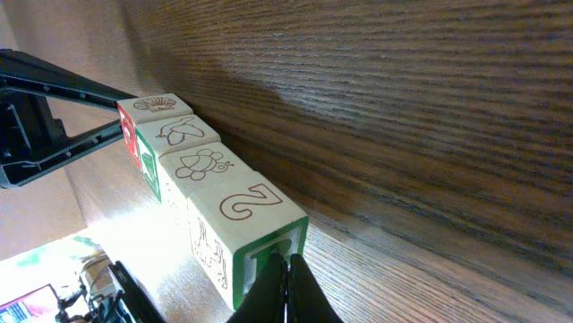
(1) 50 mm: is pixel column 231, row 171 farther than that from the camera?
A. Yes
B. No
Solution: A.
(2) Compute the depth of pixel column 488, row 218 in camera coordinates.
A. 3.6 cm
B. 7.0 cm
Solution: B.
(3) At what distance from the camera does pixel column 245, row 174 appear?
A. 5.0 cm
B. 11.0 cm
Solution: B.
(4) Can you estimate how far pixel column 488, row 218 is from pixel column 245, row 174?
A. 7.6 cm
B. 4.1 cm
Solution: A.
